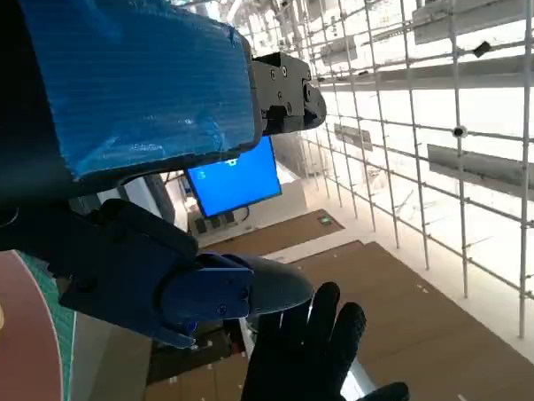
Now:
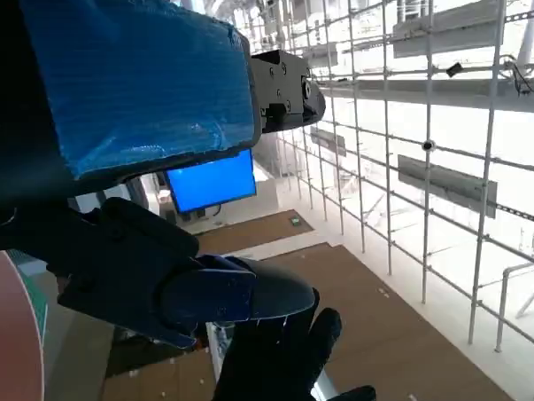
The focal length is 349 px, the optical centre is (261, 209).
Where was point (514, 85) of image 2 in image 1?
out of view
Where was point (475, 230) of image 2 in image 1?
[518, 216]
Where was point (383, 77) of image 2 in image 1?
[406, 66]
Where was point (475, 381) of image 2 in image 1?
[532, 378]
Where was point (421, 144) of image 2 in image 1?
[452, 130]
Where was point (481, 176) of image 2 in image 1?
[520, 158]
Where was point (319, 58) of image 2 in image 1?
[337, 53]
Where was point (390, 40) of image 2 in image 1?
[410, 27]
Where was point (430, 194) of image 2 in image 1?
[465, 183]
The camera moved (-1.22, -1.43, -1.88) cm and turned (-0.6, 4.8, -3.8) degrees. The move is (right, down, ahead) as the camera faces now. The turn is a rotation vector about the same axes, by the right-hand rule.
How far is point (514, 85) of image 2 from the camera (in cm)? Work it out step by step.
Same point in image 1: out of view, so can't triangulate
Depth ≈ 219.4 cm
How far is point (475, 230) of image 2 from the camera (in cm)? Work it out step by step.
Same point in image 1: (518, 216)
Lens distortion: small
With the camera's turn undone = (518, 216) rotated by (0.6, -4.8, 3.8) degrees = (475, 227)
Shift in y = 227 - 230 = -3 px, too small to triangulate
Depth ≈ 278.8 cm
